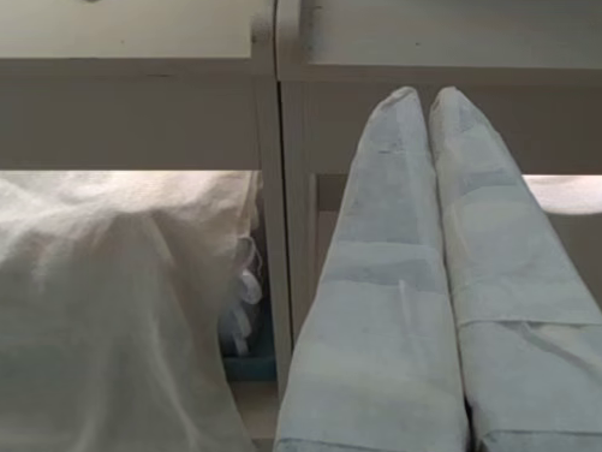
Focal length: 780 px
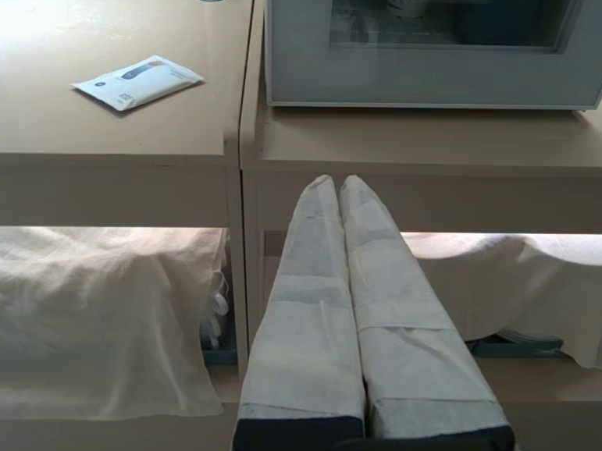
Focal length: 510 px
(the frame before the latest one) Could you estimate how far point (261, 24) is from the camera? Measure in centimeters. 48.8 cm
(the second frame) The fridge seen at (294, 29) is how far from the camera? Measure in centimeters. 50.9 cm
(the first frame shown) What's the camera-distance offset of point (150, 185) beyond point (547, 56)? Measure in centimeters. 31.0 cm
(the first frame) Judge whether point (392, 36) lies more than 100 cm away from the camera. nope
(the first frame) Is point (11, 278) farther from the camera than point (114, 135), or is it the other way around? point (11, 278)
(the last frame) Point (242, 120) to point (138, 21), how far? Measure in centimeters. 38.3 cm
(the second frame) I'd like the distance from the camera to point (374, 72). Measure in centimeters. 54.8 cm
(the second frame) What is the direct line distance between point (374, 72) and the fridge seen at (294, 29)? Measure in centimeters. 10.0 cm
